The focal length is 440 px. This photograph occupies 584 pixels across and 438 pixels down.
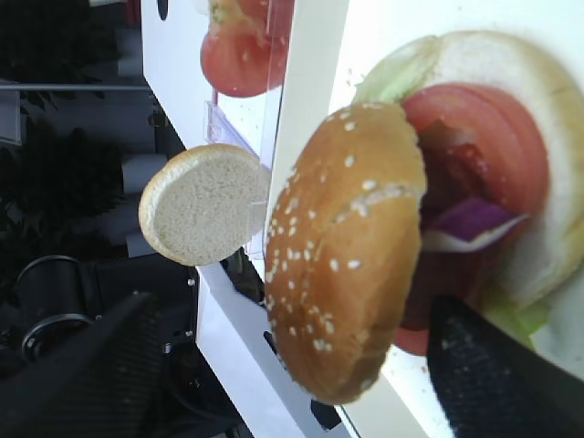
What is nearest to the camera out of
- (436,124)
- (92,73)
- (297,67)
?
(436,124)

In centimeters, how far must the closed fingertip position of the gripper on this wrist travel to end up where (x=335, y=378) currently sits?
1.8

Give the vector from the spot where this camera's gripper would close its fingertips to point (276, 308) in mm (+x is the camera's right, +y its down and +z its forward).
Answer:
(-5, -4, 6)

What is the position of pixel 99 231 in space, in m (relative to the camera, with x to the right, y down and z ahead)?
(-1.568, 0.210, 3.609)

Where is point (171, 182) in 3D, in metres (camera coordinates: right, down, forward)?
(-0.072, -0.014, 0.259)

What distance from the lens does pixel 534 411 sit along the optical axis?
7.1 cm

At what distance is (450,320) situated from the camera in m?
0.104

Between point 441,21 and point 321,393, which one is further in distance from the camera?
point 441,21

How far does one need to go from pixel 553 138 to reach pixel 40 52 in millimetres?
3297

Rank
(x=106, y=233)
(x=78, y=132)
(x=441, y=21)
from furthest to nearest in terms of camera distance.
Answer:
(x=106, y=233)
(x=78, y=132)
(x=441, y=21)

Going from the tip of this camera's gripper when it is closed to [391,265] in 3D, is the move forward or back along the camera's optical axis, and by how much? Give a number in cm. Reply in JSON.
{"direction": "back", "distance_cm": 2.7}

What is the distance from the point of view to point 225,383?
1.585ft

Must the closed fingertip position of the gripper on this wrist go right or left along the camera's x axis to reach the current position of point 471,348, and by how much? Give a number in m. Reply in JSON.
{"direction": "right", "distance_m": 0.037}

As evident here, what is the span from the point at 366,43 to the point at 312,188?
11.1 cm

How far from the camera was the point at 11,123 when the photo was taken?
139.4 centimetres

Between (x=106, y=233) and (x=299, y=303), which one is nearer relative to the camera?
(x=299, y=303)

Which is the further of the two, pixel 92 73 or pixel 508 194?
pixel 92 73

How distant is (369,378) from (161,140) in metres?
3.769

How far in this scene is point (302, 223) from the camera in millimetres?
114

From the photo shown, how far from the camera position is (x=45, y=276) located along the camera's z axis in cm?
42.2

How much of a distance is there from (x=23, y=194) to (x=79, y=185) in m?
0.382

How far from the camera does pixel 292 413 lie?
45.0 cm

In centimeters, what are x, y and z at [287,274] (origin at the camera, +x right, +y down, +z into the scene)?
(-0.2, 1.8, 11.8)

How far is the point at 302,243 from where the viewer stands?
11.2 cm

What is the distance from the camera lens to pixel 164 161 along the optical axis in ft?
11.992

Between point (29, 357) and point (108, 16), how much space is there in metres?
3.054

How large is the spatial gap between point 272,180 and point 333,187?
0.145 m
